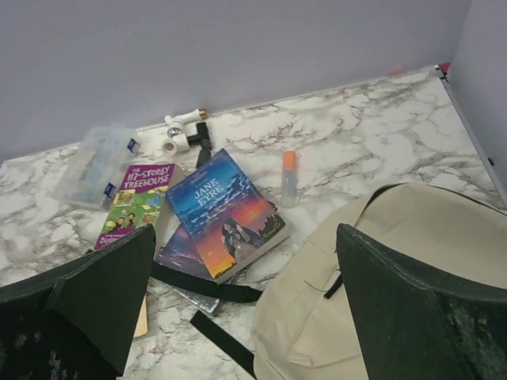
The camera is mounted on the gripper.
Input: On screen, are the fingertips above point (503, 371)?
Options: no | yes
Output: yes
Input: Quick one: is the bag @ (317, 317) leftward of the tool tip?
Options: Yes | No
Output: No
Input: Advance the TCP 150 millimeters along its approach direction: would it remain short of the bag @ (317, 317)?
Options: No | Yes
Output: No
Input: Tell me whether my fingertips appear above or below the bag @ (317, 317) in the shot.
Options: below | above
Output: above
